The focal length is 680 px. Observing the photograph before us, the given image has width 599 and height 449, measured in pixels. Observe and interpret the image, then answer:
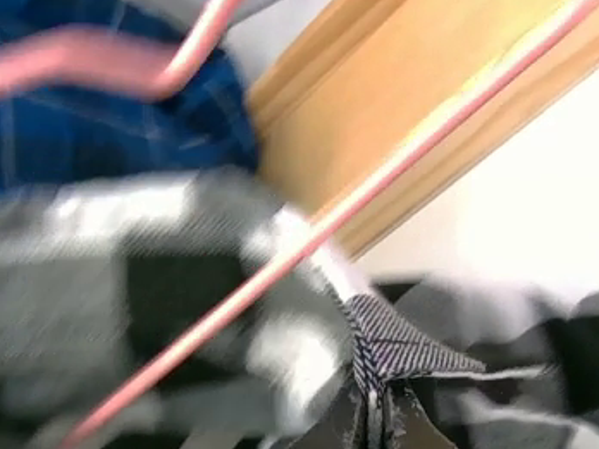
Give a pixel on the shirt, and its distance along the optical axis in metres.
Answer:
(403, 344), 0.143 metres

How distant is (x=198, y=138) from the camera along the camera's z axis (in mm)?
667

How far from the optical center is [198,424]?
20.9 cm

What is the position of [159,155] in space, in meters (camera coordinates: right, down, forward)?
(-0.117, -0.057, 0.601)

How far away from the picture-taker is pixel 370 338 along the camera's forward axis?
0.462 ft

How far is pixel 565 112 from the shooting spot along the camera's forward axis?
44.7 cm

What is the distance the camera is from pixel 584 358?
11.60 inches

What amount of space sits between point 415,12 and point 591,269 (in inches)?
12.96

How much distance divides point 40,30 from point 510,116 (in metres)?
0.46

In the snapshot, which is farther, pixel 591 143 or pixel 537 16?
pixel 537 16

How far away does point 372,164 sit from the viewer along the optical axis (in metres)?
0.58

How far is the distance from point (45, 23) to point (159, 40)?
10.4 centimetres

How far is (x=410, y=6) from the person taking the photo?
630 mm

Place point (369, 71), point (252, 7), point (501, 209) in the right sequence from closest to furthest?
point (501, 209)
point (369, 71)
point (252, 7)

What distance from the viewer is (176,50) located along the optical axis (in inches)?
28.91

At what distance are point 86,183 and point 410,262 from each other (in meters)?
0.26

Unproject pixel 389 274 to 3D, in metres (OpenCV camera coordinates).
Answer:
(0.071, 0.039, 0.519)
